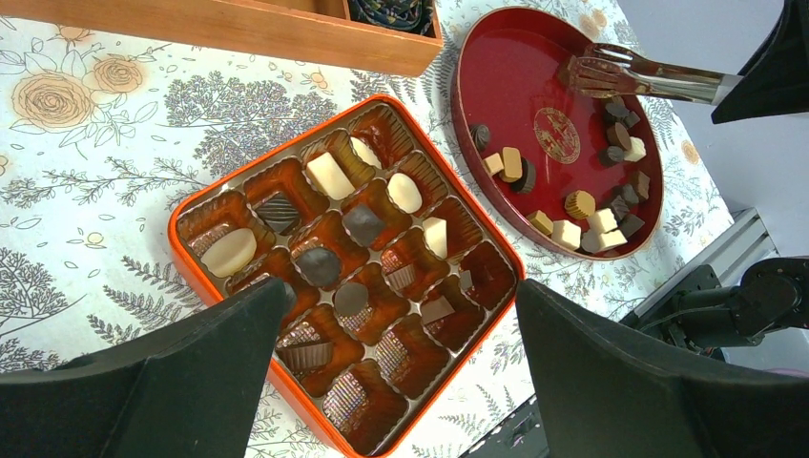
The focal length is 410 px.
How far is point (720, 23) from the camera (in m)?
0.60
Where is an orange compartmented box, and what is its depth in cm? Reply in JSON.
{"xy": [403, 345], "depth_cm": 29.9}
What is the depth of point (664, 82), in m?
0.43
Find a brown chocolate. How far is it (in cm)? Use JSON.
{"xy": [524, 185], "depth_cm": 39.1}
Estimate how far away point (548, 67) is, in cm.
49.6
